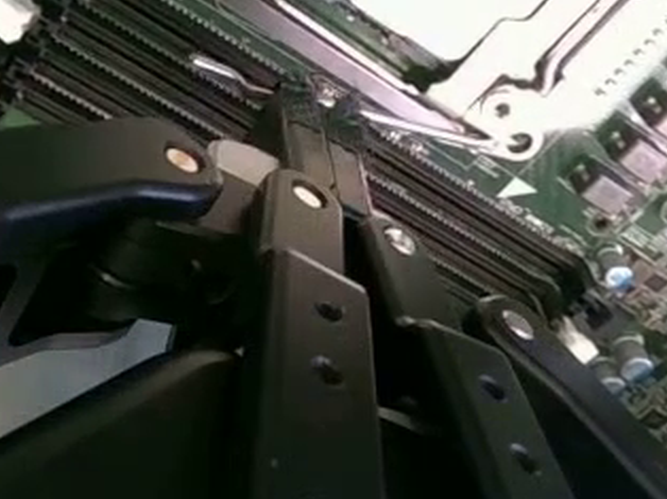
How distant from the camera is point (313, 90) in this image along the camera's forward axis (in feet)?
0.58

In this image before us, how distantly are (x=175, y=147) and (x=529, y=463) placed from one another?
0.06m

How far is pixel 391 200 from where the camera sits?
0.19 meters

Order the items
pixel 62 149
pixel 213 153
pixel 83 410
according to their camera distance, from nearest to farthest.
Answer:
pixel 83 410 < pixel 62 149 < pixel 213 153

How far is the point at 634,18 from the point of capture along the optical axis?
172mm

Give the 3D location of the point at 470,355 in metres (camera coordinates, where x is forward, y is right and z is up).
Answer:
(0.100, 0.015, -0.012)

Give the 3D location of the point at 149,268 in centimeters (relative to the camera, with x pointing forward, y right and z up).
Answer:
(10.7, -2.4, -0.2)

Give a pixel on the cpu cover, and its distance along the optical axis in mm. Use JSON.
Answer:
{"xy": [580, 52], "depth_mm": 172}

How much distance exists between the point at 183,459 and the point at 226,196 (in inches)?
2.03

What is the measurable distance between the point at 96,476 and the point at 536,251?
154mm

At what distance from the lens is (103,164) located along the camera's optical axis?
10.1cm

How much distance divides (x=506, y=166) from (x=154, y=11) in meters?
0.09

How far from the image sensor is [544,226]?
0.20 meters

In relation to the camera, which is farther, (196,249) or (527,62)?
(527,62)

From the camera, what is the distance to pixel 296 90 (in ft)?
0.52

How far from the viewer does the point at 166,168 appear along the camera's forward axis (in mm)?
107

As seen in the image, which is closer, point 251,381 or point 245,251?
point 251,381

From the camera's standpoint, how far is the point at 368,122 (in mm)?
183
